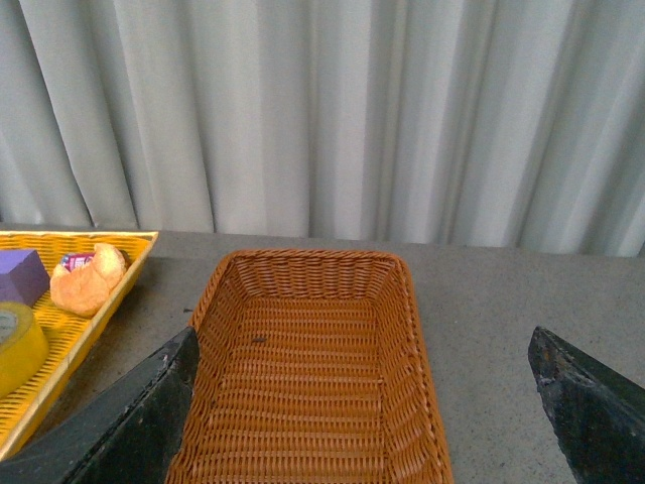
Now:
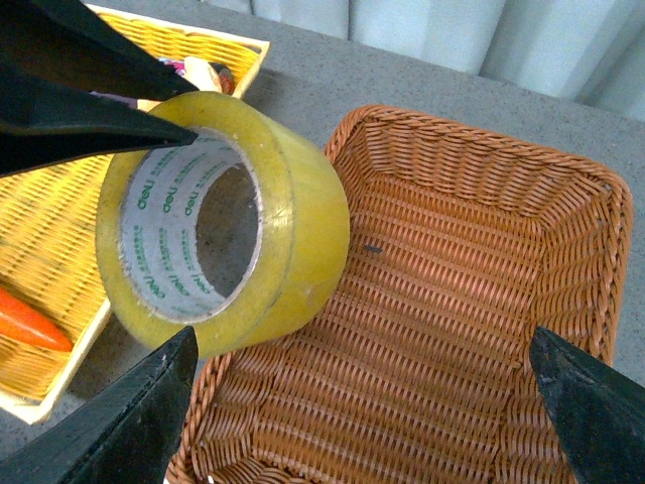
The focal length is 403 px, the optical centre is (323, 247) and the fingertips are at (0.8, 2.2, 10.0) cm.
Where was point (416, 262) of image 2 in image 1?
[293, 340]
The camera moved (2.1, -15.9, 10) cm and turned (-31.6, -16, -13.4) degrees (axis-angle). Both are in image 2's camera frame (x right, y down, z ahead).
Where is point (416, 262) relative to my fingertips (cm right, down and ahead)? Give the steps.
Match in image 1: (293, 340)
Lens distortion: small
Without the rotation = (293, 340) rotated by (31.6, 16, 13.4) degrees = (415, 116)
Shift in y = 116 - 262 = -146 px
Pixels from centre = 116 - 247 = -131 px
Depth = (focal length * move down - pixels from centre * move ahead) / shift = (403 * (-15.9) - (-131) * 10) / (-146) = (-6407.7 - (-1310)) / (-146) = -5097.7 / (-146) = 34.9 cm
Right of the camera = (x - centre x) * depth / focal length = (416 - 323) * 34.9 / 403 = 8.1 cm
Down from the camera = (y - centre y) * depth / focal length = (262 - 247) * 34.9 / 403 = 1.3 cm
Offset = (right, down, depth) - fingertips = (8.1, 1.3, 34.9) - (0.8, 2.2, 10.0) = (7.3, -0.9, 24.9) cm
Between the fingers? no
